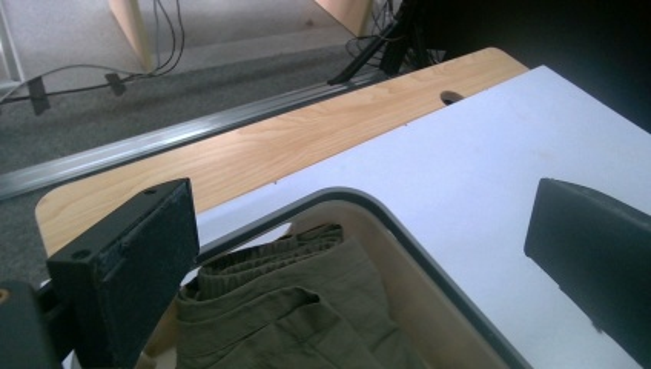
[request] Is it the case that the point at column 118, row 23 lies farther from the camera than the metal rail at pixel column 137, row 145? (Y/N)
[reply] Y
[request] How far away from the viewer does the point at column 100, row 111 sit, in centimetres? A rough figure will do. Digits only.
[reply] 125
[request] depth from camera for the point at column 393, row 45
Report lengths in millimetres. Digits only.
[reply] 1595
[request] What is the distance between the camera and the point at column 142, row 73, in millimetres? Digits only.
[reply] 1407
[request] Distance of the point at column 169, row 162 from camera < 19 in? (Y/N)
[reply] Y
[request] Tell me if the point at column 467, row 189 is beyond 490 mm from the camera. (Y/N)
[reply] N
